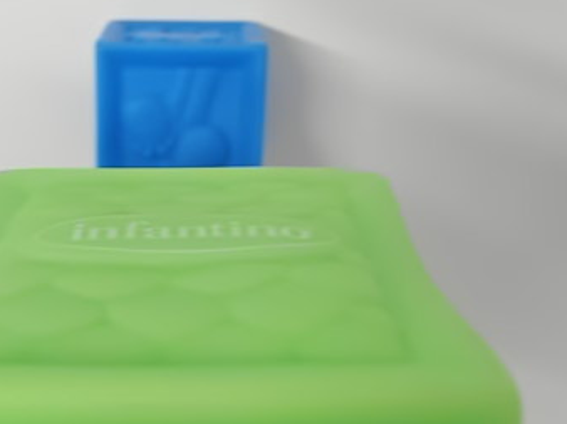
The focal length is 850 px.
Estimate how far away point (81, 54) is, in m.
0.309
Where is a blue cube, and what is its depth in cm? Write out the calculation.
Position in the image: (180, 82)
Edge pixels: (98, 93), (264, 93)
Apparent span = 264 - 98 = 166 px
True span: about 5.2 cm
Distance = focal length * true span / apparent span = 850 * 5.2 / 166 = 26.6 cm
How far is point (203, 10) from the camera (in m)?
0.305
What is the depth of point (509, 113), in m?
0.315
